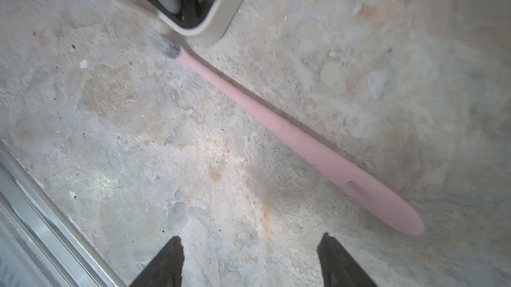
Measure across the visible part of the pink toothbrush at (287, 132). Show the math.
Real size ≈ 17.5 cm
Opposite edges: (178, 53), (423, 231)
Size in the image = √((423 - 178)² + (231 - 53)²) = 303 px
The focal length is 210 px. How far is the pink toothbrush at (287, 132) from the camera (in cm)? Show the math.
Depth = focal length · real size / size in the image = 210 · 17.5 / 303 = 12.1 cm
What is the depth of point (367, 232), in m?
0.121
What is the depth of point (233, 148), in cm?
14.2
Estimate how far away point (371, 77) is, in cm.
11.2
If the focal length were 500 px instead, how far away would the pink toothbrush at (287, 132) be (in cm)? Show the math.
Depth = focal length · real size / size in the image = 500 · 17.5 / 303 = 28.9 cm
